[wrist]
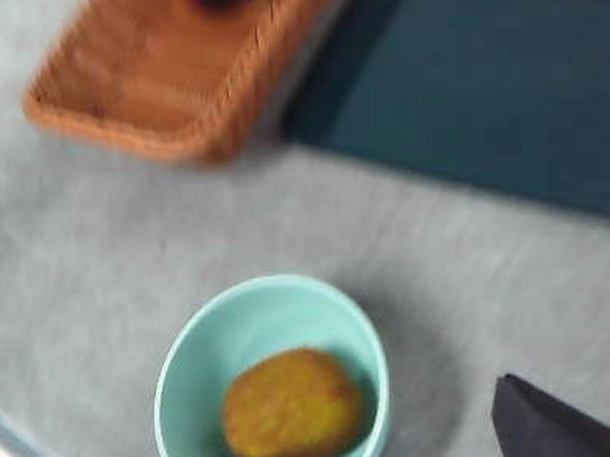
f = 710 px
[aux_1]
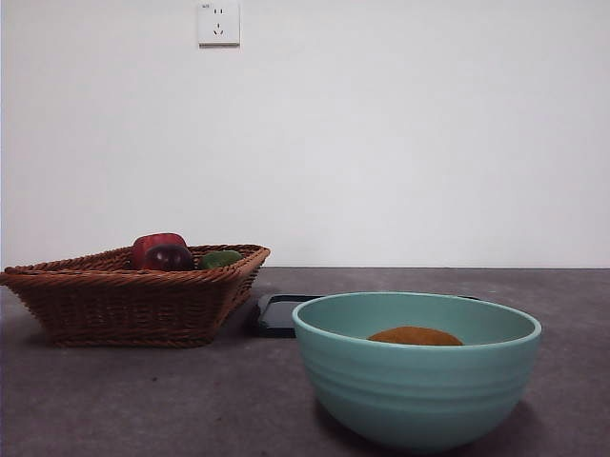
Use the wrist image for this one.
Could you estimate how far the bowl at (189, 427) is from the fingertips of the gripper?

0.254 m in a straight line.

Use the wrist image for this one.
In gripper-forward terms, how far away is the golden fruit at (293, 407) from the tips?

0.180 m from the fingertips.

